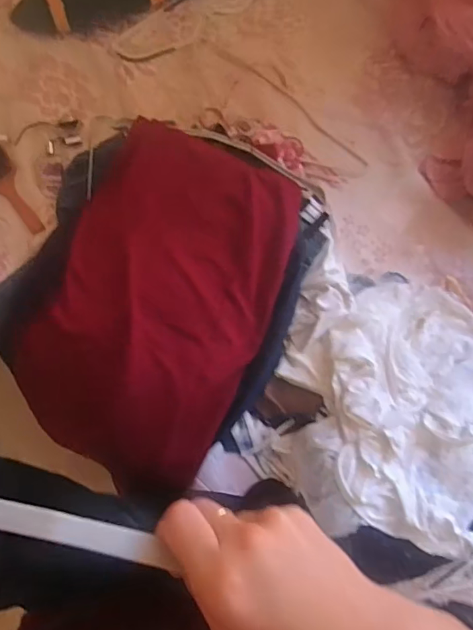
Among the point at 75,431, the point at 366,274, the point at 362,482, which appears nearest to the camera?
the point at 362,482

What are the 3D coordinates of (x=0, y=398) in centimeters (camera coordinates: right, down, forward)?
(-65.0, 23.2, 126.8)

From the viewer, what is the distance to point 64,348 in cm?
83.8

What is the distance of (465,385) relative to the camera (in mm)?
867

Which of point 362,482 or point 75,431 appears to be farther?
point 75,431

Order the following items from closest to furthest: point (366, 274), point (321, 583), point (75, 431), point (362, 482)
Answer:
point (321, 583), point (362, 482), point (75, 431), point (366, 274)

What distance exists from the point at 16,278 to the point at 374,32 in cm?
85.8

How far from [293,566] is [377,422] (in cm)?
63.9

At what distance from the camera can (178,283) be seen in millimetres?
837

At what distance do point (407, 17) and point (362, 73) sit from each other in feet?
0.39

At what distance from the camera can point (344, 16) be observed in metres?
1.03

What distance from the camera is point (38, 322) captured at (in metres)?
0.86

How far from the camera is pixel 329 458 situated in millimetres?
821

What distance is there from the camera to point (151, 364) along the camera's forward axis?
0.82 metres

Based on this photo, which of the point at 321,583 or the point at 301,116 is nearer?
the point at 321,583

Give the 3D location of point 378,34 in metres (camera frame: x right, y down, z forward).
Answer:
(0.284, -0.559, 1.029)

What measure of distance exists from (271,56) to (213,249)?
45.0cm

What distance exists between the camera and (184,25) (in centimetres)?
101.8

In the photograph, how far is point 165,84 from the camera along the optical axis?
3.253 feet

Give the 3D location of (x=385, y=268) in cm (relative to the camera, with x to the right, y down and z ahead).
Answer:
(29.8, -9.1, 98.2)

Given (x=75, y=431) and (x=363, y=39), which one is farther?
(x=363, y=39)

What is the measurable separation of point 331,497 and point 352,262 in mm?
464

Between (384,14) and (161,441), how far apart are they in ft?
3.10
